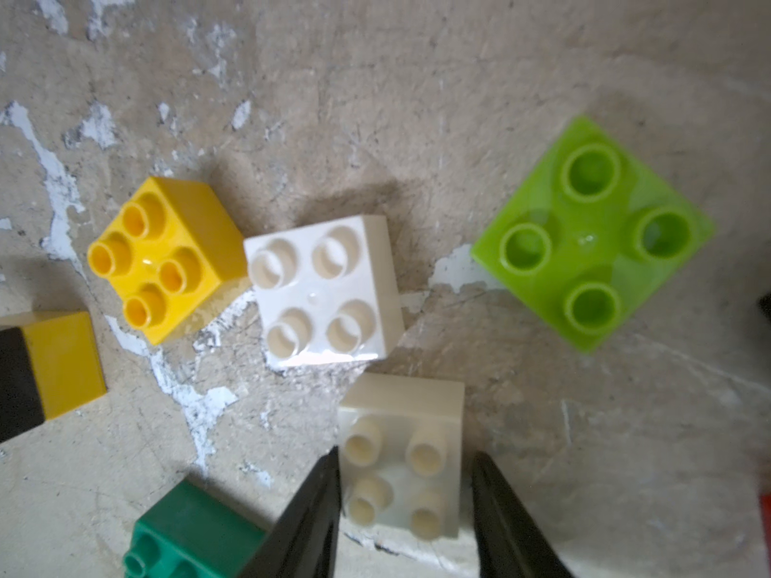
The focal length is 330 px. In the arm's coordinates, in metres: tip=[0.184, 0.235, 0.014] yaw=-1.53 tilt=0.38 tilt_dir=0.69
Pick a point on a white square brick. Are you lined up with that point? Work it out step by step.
White square brick: pixel (399, 414)
Spot straight below the gripper: (403, 473)
Offset right in the picture ≈ 0.002 m
Offset up in the picture ≈ 0.024 m
Picture right, in the arm's axes = (cos(yaw), sin(yaw)) = (cos(-1.53), sin(-1.53)) = (0.041, -0.999)
Picture up, in the arm's axes = (-sin(yaw), cos(yaw)) = (0.999, 0.041)
Move = offset right · picture right + offset up · picture up = 0.002 · (0.041, -0.999) + 0.024 · (0.999, 0.041) = (0.024, -0.001) m
Goal = tip + move = (0.184, 0.235) + (0.024, -0.001) = (0.208, 0.234) m
Length of the move = √(0.024² + (-0.001)²) = 0.024 m
Lined up (within 0.02 m)? 0.024 ≥ 0.02, so no
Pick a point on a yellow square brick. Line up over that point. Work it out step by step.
Yellow square brick: pixel (167, 254)
Spot straight below the gripper: (403, 473)
Offset right in the picture ≈ -0.061 m
Offset up in the picture ≈ 0.060 m
Picture right, in the arm's axes = (cos(yaw), sin(yaw)) = (cos(-1.53), sin(-1.53)) = (0.041, -0.999)
Picture up, in the arm's axes = (-sin(yaw), cos(yaw)) = (0.999, 0.041)
Move = offset right · picture right + offset up · picture up = -0.061 · (0.041, -0.999) + 0.060 · (0.999, 0.041) = (0.057, 0.063) m
Goal = tip + move = (0.184, 0.235) + (0.057, 0.063) = (0.241, 0.298) m
Length of the move = √(0.057² + 0.063²) = 0.085 m
Lined up already (within 0.02 m)? 0.085 ≥ 0.02, so no
